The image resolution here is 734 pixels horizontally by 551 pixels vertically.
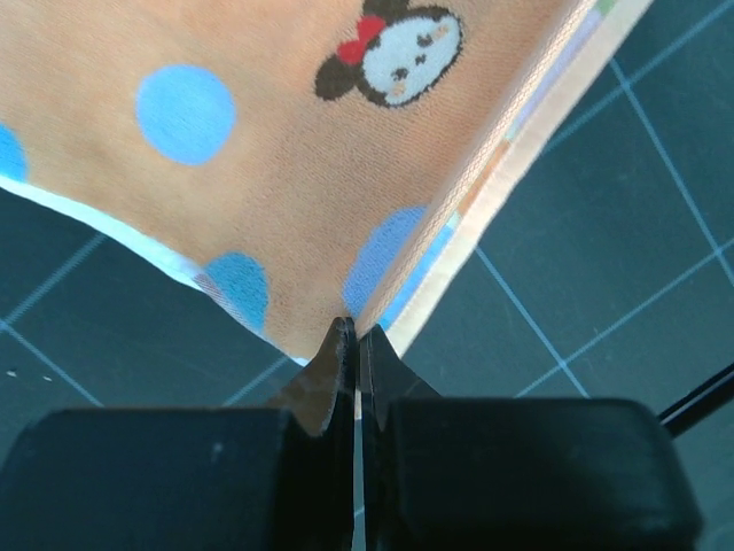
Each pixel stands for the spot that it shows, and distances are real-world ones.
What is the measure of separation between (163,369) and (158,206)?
4.23 inches

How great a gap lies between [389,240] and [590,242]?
0.143m

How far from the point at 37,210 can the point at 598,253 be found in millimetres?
286

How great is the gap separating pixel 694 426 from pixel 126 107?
35.2 cm

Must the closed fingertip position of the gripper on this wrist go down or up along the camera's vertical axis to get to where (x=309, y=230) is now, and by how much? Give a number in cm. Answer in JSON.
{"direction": "up", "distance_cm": 3.5}

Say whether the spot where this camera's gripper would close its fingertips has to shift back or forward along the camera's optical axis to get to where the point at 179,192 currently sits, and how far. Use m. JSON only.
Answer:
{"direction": "forward", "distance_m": 0.023}

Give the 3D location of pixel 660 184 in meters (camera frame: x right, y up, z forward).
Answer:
(0.153, 0.049, 0.234)

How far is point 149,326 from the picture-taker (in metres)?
0.235

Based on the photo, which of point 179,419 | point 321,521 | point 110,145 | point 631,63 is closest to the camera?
point 179,419

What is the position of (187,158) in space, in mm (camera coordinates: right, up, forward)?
(-69, 45, 171)

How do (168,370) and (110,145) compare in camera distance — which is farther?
(168,370)

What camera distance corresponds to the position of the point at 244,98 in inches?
6.53

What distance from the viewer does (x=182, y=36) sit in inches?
6.45

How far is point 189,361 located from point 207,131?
5.08 inches

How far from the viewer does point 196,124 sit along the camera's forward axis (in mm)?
169

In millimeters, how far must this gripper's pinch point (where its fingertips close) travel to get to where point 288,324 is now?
30

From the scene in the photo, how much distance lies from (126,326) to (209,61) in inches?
5.63

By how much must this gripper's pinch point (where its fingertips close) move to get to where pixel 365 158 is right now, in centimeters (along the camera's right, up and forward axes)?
(0.2, 6.0, 0.9)

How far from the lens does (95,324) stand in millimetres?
233

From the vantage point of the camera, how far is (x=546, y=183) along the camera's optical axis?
0.229m

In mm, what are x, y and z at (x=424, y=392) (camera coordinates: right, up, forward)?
(11, -22, 88)

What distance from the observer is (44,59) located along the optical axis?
16.4cm

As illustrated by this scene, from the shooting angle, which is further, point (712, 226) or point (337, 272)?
point (712, 226)

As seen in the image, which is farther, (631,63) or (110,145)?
(631,63)

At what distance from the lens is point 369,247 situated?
154mm

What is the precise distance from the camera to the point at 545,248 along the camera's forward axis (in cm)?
23.9

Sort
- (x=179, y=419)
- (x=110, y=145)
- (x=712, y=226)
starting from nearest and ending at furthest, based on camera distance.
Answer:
(x=179, y=419) < (x=110, y=145) < (x=712, y=226)
